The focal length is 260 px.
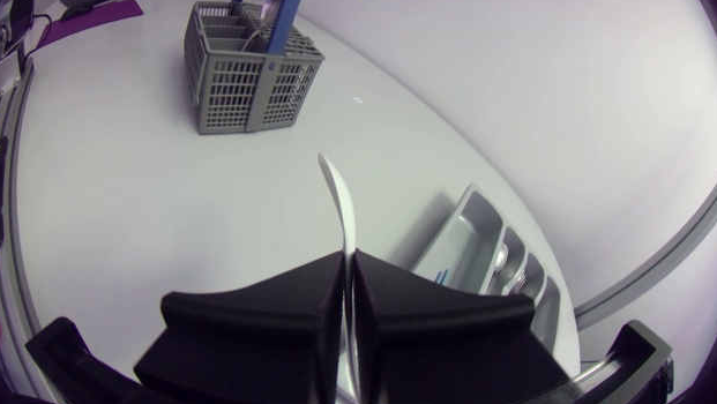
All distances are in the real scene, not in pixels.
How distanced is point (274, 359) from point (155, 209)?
0.250 metres

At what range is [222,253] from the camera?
0.719 ft

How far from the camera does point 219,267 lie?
0.690ft

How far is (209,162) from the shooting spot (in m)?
0.267

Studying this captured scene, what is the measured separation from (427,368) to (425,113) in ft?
2.235

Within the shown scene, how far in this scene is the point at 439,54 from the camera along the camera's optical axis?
0.626 metres

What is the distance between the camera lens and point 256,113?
295mm

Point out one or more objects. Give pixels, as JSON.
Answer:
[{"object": "white utensil", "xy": [345, 208]}]

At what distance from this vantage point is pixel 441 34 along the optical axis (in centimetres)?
59.2

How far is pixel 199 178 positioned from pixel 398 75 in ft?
2.160

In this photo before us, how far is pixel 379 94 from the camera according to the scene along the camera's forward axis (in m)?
0.587

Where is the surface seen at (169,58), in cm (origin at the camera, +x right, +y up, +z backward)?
(-34.6, 25.8, -33.2)

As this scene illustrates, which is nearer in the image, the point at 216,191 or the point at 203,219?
the point at 203,219

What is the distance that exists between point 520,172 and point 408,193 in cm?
45.8

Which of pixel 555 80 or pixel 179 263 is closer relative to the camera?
pixel 179 263

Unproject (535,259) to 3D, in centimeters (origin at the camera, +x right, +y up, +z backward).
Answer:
(30.7, -10.4, -37.5)

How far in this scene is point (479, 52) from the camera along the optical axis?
1.846 ft

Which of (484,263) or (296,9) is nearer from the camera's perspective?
(296,9)
